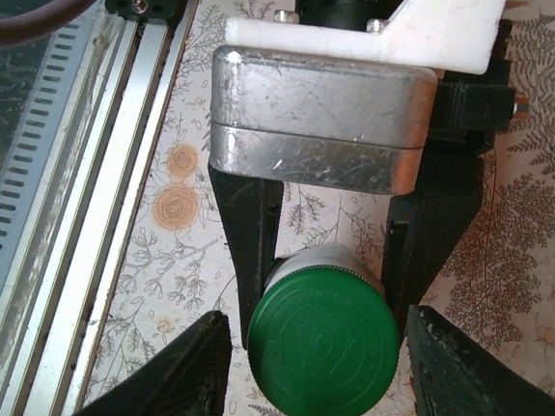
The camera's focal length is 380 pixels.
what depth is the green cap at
Roughly 9.8 cm.
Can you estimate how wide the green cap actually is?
Around 4.0 cm, I'd say.
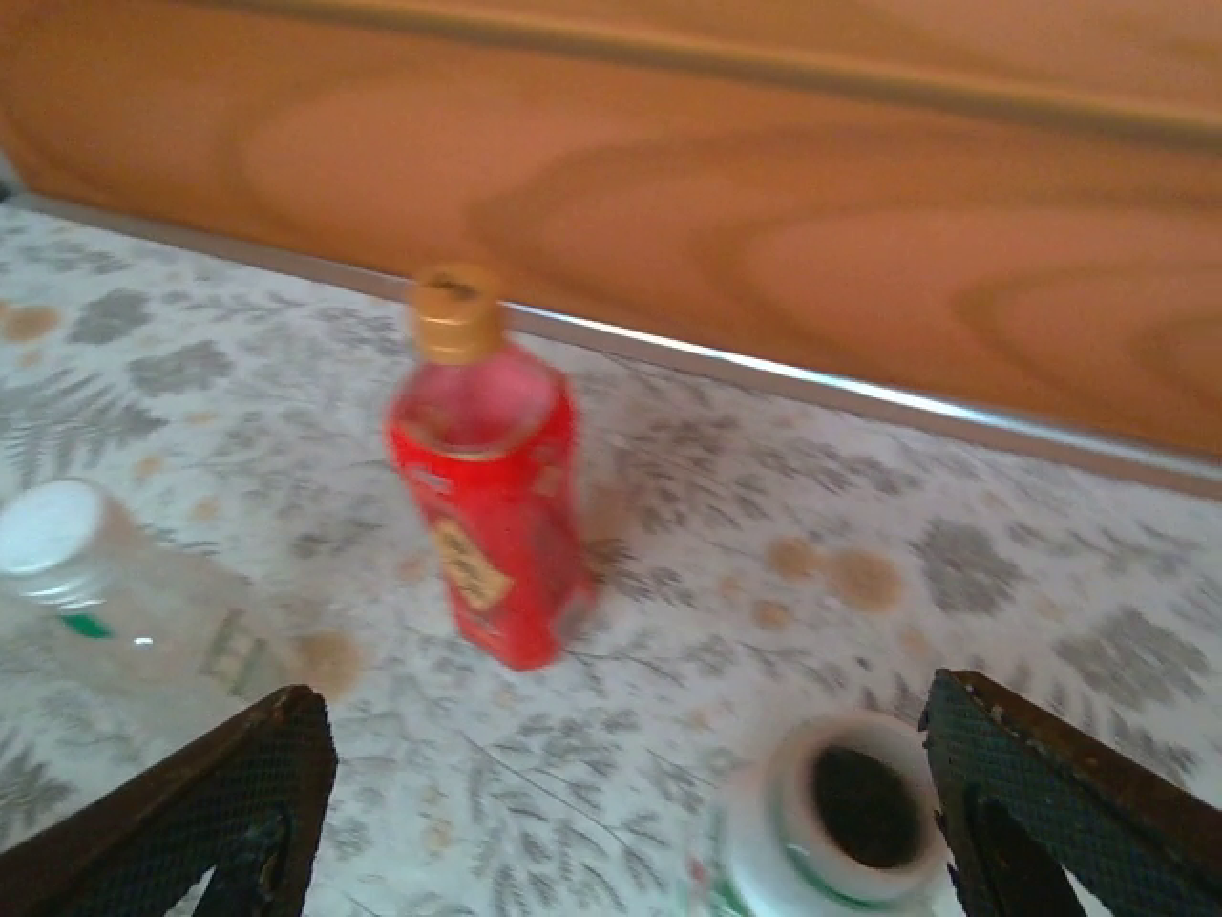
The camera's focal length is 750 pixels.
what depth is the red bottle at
Roughly 24.9 cm.
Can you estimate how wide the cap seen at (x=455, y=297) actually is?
Around 2.7 cm, I'd say.
